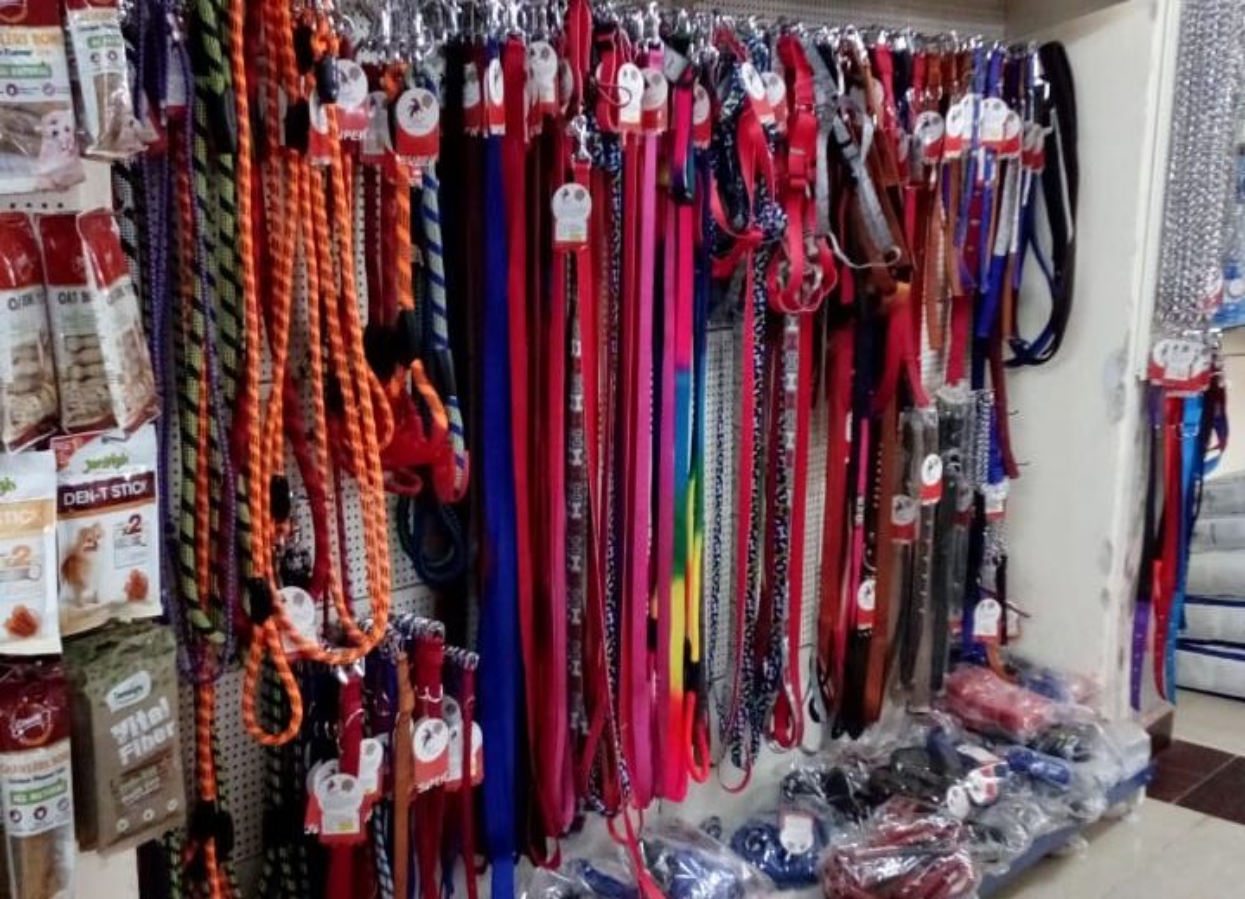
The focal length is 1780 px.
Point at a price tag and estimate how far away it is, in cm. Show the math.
Position in the image: (417, 128)
Edge pixels: (417, 89), (421, 170)
Size in pixels = √((421 − 417)² + (170 − 89)²) = 81 px
Real size ≈ 9.6 cm
Depth = focal length × real size / size in pixels = 1780 × 9.6 / 81 = 211.0 cm
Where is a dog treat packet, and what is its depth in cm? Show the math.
Position in the image: (125, 735)
Edge pixels: (123, 624), (127, 846)
Size in pixels = √((127 − 123)² + (846 − 624)²) = 222 px
Real size ≈ 21.9 cm
Depth = focal length × real size / size in pixels = 1780 × 21.9 / 222 = 175.6 cm
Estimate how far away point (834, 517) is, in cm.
282.3
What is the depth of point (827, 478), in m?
2.824
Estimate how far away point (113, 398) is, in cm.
171.0
